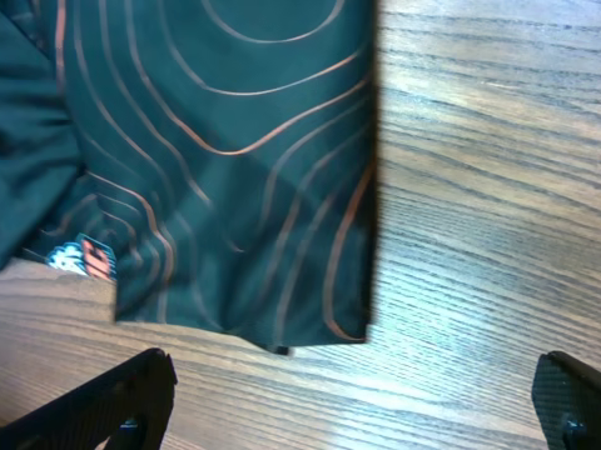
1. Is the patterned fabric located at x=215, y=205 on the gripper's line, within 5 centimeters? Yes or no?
no
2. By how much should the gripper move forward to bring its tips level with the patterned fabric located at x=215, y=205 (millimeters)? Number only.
127
